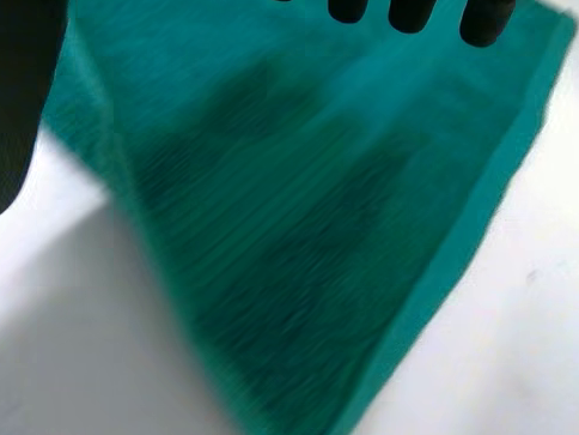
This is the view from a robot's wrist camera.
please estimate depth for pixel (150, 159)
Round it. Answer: Around 21 centimeters.
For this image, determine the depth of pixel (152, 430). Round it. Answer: Around 16 centimeters.
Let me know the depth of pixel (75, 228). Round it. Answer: Around 18 centimeters.
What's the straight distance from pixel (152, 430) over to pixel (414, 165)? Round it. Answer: Around 17 centimeters.
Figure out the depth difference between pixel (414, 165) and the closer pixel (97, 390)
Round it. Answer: Around 8 centimeters.
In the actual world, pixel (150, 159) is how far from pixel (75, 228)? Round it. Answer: Around 4 centimeters.
